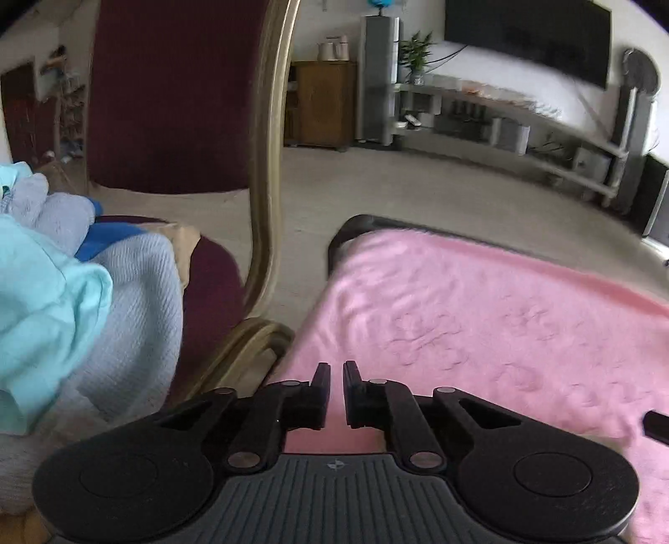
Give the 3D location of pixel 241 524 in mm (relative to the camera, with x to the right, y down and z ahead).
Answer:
(-17, 40, 42)

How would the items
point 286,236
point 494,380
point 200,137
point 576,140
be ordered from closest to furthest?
point 494,380, point 200,137, point 286,236, point 576,140

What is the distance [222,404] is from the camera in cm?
8.5

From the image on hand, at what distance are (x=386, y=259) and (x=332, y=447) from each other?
20.5 cm

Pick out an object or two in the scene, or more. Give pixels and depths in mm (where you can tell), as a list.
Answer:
- long shelf (503,108): 1455 mm
- plant (414,52): 1476 mm
- wooden cabinet (322,105): 1681 mm
- TV (529,35)
- maroon chair (176,96): 244 mm

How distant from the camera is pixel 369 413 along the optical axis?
101 millimetres

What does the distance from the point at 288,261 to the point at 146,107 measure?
2.310 ft

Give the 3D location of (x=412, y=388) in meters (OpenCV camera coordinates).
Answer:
(0.052, 0.065, 0.208)

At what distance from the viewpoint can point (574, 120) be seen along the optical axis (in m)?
1.371

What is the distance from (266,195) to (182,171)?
4.20 inches

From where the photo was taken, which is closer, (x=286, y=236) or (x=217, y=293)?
(x=217, y=293)

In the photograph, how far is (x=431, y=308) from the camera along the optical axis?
0.881 ft

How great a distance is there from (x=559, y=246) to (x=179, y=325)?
1442mm

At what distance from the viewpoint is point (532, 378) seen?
0.682 feet

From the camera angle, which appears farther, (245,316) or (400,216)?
(400,216)

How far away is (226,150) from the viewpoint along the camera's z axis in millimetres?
254

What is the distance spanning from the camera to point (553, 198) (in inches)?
59.78

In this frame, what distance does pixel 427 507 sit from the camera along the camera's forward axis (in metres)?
0.045
